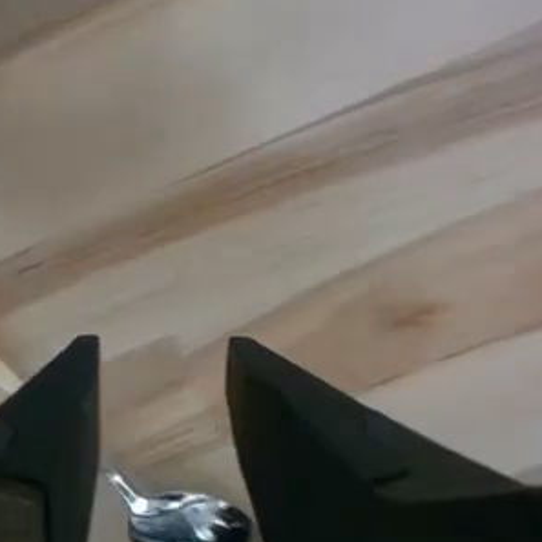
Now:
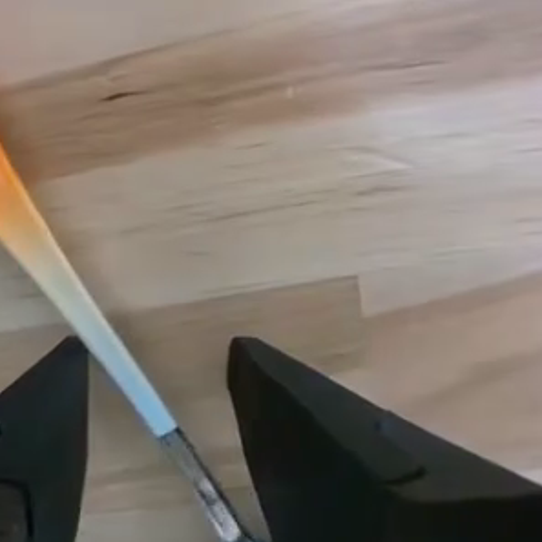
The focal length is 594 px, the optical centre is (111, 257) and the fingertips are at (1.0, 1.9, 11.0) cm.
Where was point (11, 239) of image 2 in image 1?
out of view
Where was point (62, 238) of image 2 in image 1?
[2, 350]
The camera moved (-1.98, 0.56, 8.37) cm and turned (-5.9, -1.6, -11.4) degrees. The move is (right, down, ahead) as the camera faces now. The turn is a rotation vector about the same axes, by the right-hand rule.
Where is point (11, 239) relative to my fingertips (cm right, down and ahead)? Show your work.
Match in image 1: out of view, so can't triangulate
Depth ≈ 9.3 cm
Right of the camera = (x - centre x) · depth / focal length = (11 - 111) · 9.3 / 594 = -1.6 cm
Down from the camera = (y - centre y) · depth / focal length = (239 - 257) · 9.3 / 594 = -0.3 cm
Offset = (right, down, depth) - fingertips = (-1.6, -0.3, 9.3) - (1.0, 1.9, 11.0) = (-2.6, -2.2, -1.7) cm
Would closing now pinch that exact spot? no
